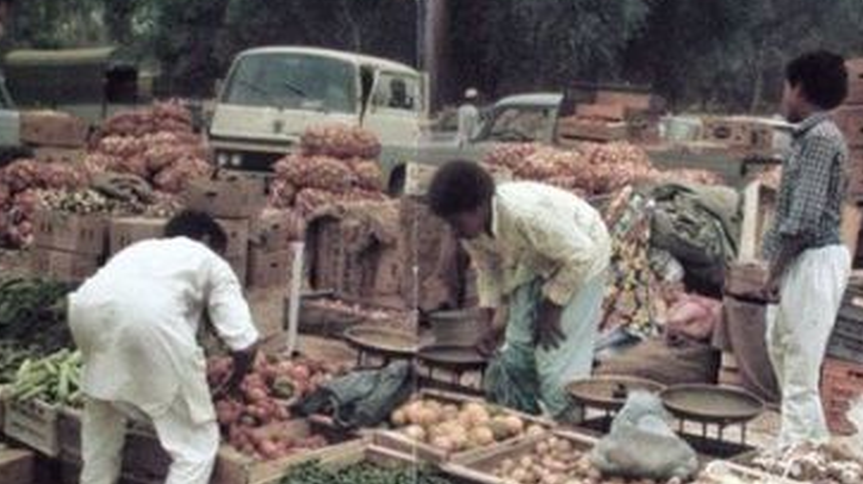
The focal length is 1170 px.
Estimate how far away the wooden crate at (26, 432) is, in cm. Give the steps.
Opposite edges: (0, 425), (58, 425)
Actual span: about 30.1 cm
Span in the image = 58 - 0 = 58 px
Depth = focal length * actual span / span in the image = 1170 * 30.1 / 58 = 607.2 cm
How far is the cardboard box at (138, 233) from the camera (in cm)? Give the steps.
Opposite edges: (107, 243), (165, 221)
Actual span: about 40.2 cm
Span in the image = sqrt((165 - 107)^2 + (243 - 221)^2) = 62 px
Depth = focal length * actual span / span in the image = 1170 * 40.2 / 62 = 758.6 cm
